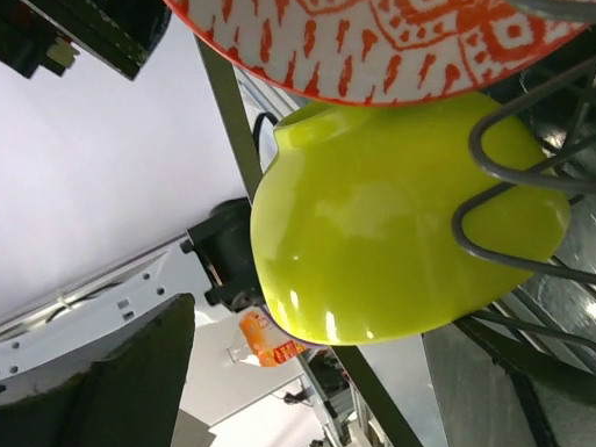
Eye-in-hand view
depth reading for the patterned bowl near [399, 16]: 10.2 centimeters
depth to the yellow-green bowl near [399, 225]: 10.7 centimeters
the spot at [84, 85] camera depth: 54.6 centimeters
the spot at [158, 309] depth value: 12.5 centimeters
